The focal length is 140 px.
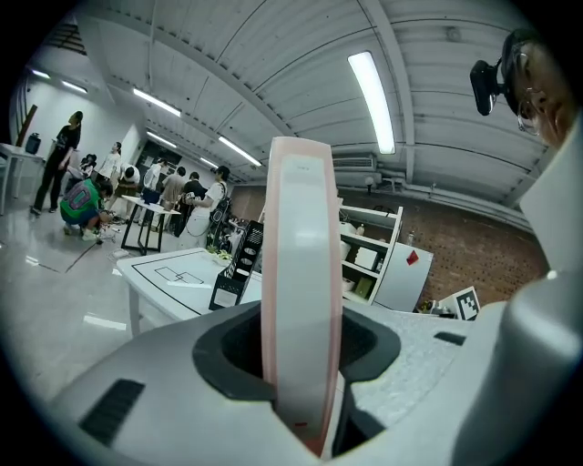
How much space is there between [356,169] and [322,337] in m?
2.865

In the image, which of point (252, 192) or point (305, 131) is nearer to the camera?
point (305, 131)

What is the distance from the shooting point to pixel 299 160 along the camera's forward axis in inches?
3.43

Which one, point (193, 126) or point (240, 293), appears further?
point (193, 126)

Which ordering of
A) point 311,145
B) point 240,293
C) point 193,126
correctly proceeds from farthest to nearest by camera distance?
1. point 193,126
2. point 240,293
3. point 311,145

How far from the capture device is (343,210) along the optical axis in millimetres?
2435

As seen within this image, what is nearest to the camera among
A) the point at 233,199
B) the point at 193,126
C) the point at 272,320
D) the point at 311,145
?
the point at 272,320

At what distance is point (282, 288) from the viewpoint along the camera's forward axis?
0.070 m

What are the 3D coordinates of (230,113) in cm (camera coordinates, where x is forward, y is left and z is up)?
(218.7, 126.4, 247.8)

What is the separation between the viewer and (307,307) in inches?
2.76

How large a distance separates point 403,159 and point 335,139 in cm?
123.2

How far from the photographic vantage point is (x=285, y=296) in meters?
0.070

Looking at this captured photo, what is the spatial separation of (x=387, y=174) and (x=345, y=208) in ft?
3.506

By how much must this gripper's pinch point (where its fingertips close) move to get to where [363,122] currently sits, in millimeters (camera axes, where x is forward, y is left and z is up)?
(1451, -1031, 1664)

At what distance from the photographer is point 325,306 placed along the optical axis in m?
0.072

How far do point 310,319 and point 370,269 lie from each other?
214.8cm

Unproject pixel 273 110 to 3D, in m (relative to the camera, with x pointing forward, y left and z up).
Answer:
(1.930, 0.316, 2.133)

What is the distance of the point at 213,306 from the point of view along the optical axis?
0.385 m

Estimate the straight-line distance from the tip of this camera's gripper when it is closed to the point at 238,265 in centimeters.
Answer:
58.4

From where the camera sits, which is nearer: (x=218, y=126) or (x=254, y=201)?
(x=218, y=126)

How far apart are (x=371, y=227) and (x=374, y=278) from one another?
3.340ft

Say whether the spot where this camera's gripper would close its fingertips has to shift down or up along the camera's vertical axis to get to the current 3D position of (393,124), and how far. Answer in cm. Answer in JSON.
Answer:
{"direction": "up", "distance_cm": 153.8}

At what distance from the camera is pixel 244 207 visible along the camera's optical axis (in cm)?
542.6

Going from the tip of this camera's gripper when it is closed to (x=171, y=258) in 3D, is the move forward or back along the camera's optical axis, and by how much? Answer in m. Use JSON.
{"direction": "forward", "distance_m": 0.451}

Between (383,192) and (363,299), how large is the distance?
208.5 centimetres

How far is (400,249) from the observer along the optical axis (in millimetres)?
1640

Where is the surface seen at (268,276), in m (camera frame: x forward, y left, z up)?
(0.072, 0.013, -0.024)
